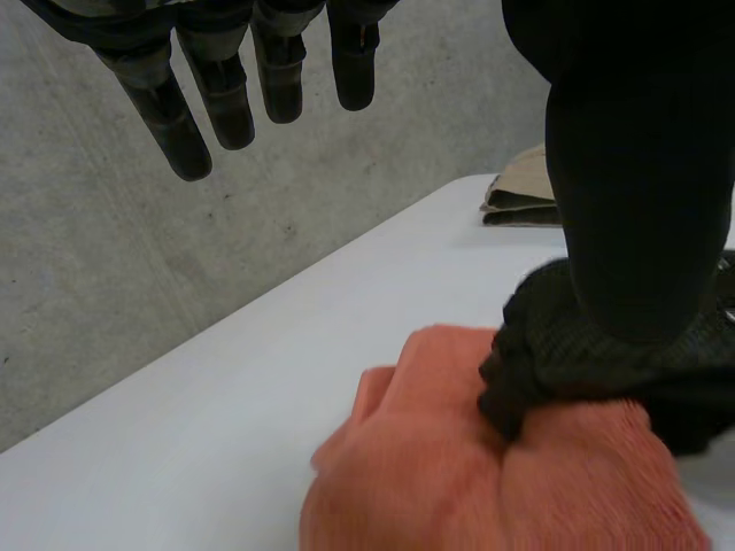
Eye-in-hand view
Find the distance between the khaki garment at (x=521, y=195) and the camera.
a) 0.614 m b) 1.210 m
a
Find the distance between the surface at (x=280, y=323) and the camera.
a) 1.049 m b) 0.617 m
b
Find the distance between the surface at (x=446, y=94) and the camera.
a) 0.966 m b) 1.948 m c) 3.928 m
a
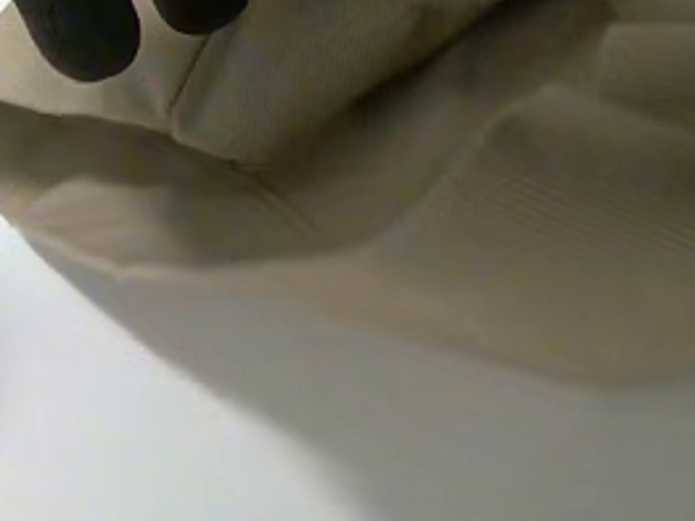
Find the distance between the surface at (x=117, y=316) and the camera.
a) 0.126 m b) 0.186 m
b
Find the distance between the surface at (x=93, y=342) and the camera.
a) 0.186 m b) 0.331 m
a
Find the distance between the surface at (x=77, y=345) and the camera.
a) 0.133 m b) 0.269 m c) 0.093 m d) 0.189 m
d
